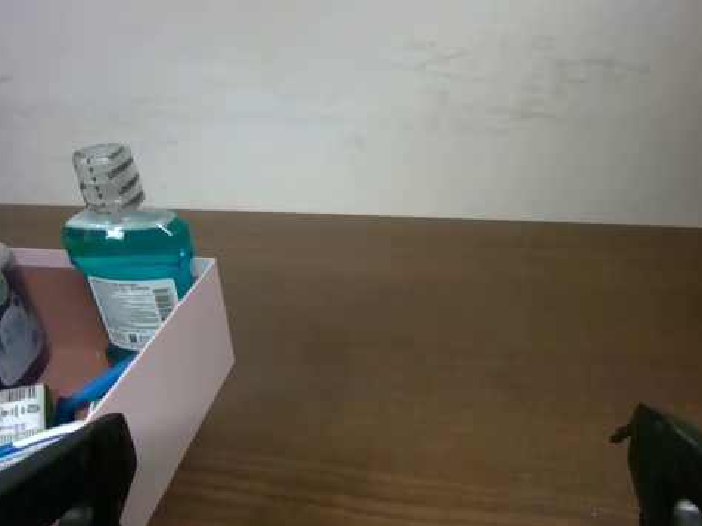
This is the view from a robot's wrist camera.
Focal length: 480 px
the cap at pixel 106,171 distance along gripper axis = 19.1 cm
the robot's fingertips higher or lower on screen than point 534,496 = higher
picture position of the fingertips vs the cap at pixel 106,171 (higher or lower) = lower
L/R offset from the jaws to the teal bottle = left: 13.9 cm
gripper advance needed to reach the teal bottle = 18.7 cm
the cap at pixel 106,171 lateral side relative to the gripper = left
